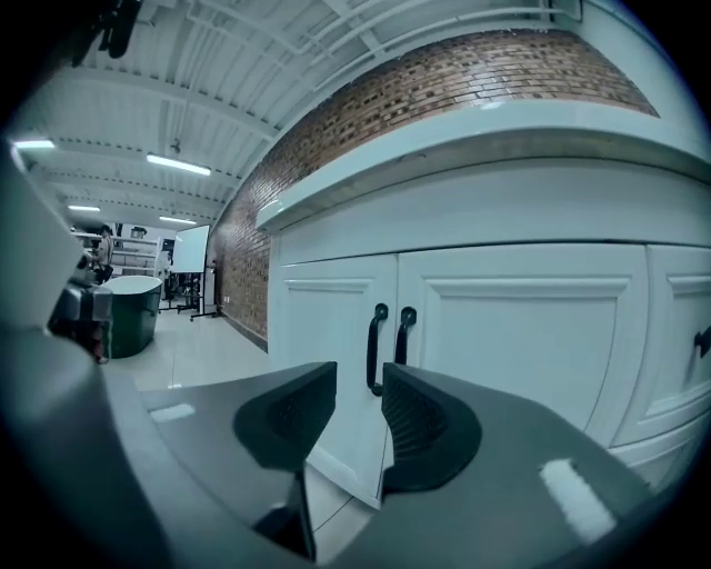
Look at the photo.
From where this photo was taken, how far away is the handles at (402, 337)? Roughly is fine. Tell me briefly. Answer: Around 7 inches.
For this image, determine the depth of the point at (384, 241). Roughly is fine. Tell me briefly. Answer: Looks like 8 inches.
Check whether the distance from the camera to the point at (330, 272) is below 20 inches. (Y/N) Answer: Y
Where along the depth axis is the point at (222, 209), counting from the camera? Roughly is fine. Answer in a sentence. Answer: I'd estimate 125 inches.
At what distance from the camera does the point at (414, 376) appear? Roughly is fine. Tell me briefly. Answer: Approximately 3 inches.
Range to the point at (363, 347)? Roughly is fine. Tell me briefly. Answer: Close to 8 inches.
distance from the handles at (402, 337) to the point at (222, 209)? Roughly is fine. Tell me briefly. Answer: Just about 188 inches.
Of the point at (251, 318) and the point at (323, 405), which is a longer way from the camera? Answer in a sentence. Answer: The point at (251, 318) is the more distant one.
